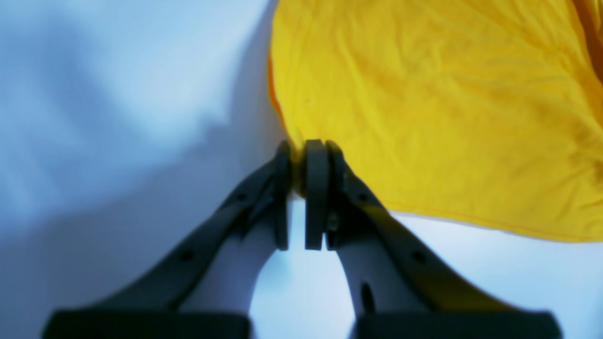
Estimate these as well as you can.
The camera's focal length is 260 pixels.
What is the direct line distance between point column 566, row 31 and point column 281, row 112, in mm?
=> 224 mm.
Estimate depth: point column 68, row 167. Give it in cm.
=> 11.3 cm.
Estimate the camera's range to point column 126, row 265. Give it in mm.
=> 111 mm.
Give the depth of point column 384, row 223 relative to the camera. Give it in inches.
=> 2.9 in.
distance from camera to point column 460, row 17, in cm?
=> 17.0 cm.
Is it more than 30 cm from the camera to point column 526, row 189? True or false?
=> False.
